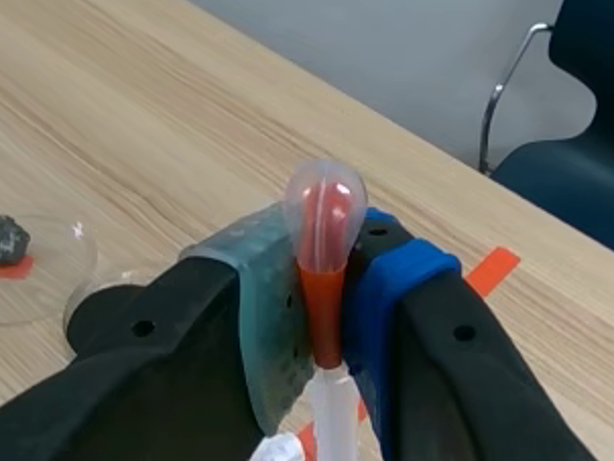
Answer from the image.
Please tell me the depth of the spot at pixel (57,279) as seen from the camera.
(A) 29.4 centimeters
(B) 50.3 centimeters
(B) 50.3 centimeters

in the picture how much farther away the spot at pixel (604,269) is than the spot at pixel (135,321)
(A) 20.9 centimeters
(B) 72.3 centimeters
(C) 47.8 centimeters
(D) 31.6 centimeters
(C) 47.8 centimeters

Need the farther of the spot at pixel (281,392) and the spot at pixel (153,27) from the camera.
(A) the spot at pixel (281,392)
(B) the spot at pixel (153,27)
(B) the spot at pixel (153,27)

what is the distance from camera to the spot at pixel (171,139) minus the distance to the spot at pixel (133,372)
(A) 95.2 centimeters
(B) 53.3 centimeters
(B) 53.3 centimeters

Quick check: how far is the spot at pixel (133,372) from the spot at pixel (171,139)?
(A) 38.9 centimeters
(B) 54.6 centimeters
(B) 54.6 centimeters

